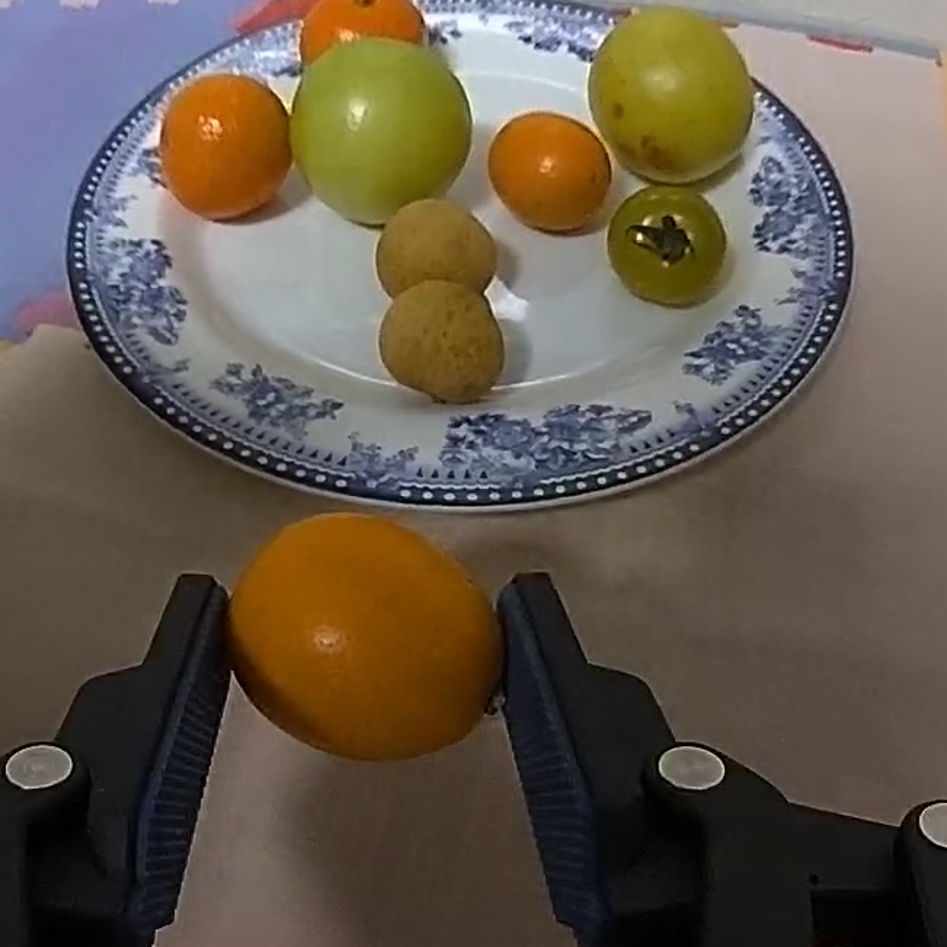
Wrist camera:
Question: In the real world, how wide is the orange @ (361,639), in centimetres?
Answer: approximately 3.5 centimetres

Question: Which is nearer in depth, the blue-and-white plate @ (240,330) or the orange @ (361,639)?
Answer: the orange

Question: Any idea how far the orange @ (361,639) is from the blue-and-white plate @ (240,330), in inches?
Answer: approximately 5.0 inches

